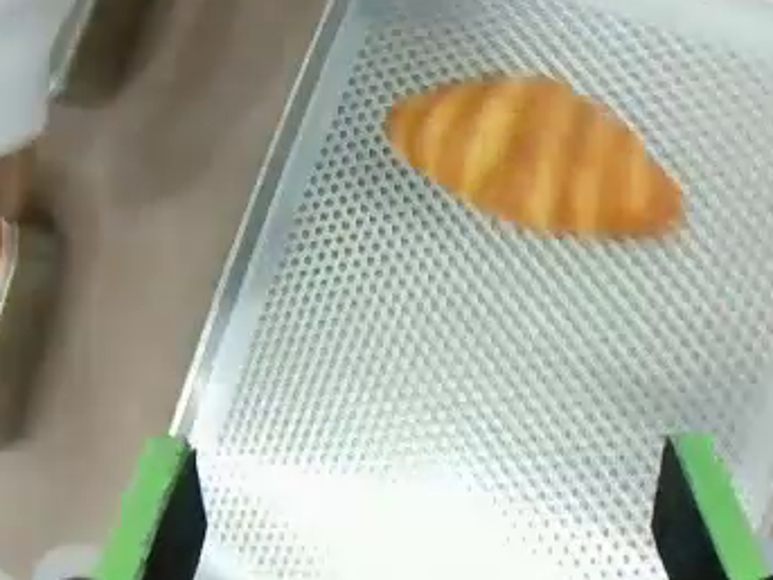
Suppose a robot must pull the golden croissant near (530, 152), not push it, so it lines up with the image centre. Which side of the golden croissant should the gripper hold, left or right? left
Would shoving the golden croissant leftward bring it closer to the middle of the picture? yes
